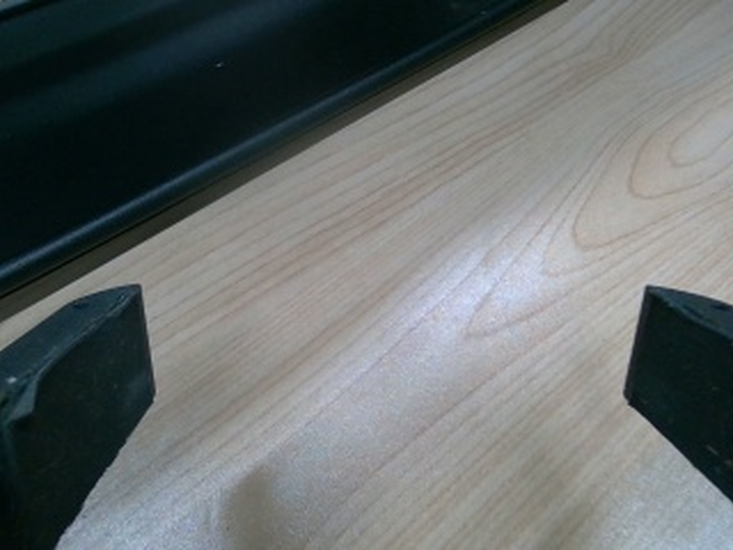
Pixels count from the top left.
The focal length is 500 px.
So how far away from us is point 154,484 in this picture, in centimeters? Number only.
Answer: 13.9
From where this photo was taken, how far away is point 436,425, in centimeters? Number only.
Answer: 15.0
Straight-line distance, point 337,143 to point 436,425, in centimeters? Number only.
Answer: 14.2
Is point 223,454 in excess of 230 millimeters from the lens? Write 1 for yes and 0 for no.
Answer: 0
